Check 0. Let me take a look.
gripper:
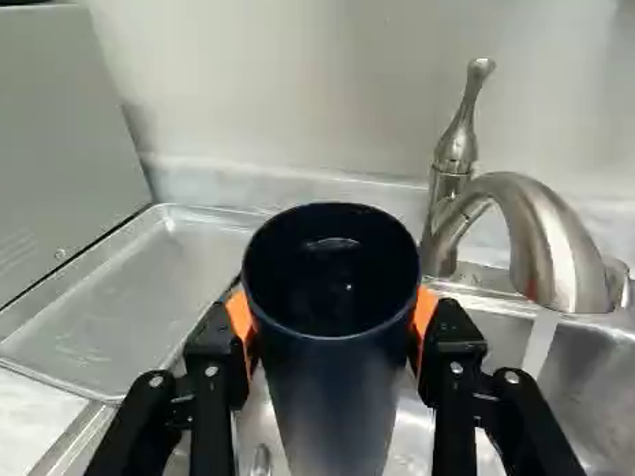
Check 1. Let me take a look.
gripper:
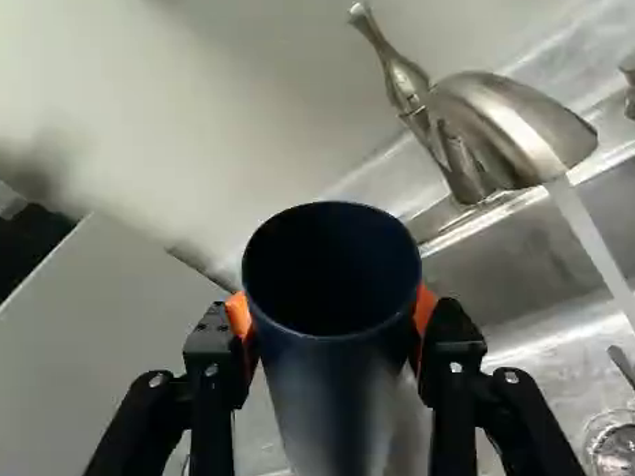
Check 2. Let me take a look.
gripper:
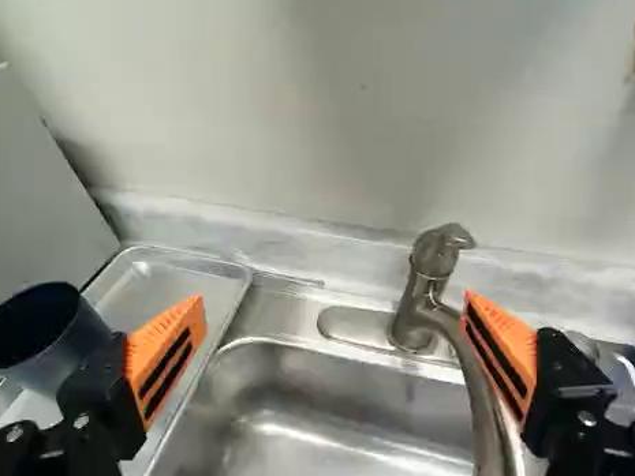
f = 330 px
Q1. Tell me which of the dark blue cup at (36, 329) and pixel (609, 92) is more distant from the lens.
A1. The dark blue cup at (36, 329)

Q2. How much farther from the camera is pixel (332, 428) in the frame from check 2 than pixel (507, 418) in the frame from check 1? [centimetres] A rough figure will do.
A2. 44 centimeters

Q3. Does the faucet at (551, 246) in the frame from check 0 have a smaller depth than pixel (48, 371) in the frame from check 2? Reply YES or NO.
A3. YES

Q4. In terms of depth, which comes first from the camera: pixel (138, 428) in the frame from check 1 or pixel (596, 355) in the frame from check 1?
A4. Pixel (138, 428) in the frame from check 1

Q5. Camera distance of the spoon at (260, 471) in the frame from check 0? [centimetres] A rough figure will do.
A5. 44 centimeters

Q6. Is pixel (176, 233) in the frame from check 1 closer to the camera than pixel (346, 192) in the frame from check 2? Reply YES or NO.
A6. NO

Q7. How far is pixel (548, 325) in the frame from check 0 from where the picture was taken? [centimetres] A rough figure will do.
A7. 20 centimeters

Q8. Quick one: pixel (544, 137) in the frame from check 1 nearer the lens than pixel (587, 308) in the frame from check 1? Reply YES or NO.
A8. YES

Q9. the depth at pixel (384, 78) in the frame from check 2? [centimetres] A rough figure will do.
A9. 33 centimeters

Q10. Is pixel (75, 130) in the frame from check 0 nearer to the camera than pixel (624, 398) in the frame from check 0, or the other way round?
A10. Pixel (624, 398) in the frame from check 0

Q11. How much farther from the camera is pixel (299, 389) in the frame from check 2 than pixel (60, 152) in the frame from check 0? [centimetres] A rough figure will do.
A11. 11 centimeters

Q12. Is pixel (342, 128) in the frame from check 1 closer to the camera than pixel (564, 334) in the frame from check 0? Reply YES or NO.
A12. NO

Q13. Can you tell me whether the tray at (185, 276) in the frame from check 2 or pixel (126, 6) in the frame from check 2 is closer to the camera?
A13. Pixel (126, 6) in the frame from check 2

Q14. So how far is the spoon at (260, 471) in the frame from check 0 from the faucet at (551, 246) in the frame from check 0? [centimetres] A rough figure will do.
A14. 45 centimeters

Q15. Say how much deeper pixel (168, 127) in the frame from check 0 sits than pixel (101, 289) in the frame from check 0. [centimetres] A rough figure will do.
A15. 11 centimeters

